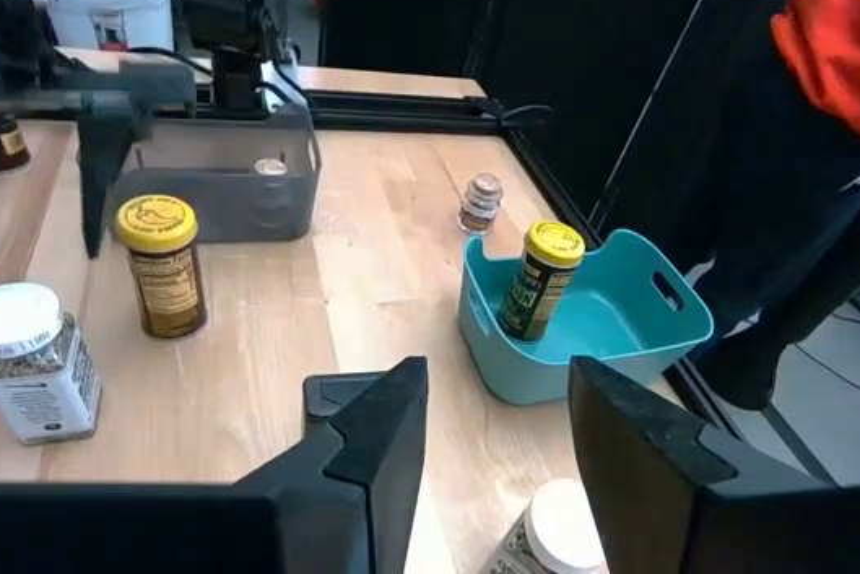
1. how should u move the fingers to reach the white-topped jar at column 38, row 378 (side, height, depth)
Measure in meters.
left by 0.240; down by 0.096; forward by 0.159
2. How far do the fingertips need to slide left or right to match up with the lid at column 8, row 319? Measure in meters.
left by 0.245
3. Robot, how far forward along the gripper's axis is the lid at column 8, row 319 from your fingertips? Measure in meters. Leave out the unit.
0.157
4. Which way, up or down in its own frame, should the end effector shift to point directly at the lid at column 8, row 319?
down
